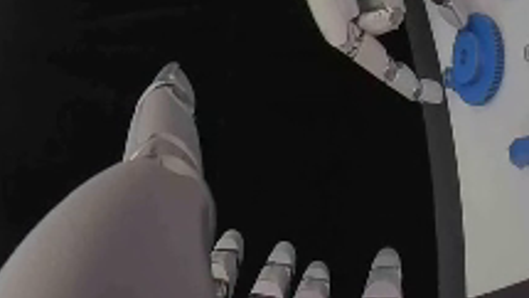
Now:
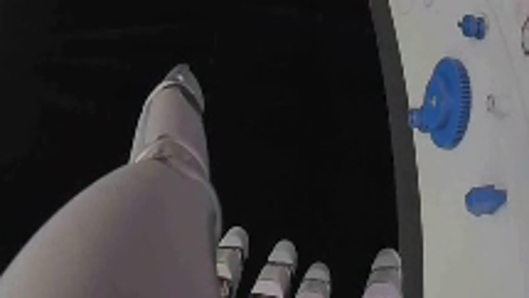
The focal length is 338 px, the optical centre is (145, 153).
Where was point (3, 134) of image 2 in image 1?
[22, 126]
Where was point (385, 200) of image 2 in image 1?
[412, 170]
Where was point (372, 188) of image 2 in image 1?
[399, 158]
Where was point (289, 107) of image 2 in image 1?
[311, 81]
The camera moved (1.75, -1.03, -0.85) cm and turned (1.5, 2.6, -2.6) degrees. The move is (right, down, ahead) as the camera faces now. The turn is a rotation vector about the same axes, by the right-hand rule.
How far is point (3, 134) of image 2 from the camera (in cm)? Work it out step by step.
In image 1: (22, 126)
Lens distortion: too large to triangulate
Depth ≈ 96.6 cm
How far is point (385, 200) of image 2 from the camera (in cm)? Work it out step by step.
In image 1: (412, 170)
Lens distortion: too large to triangulate
Depth ≈ 55.2 cm
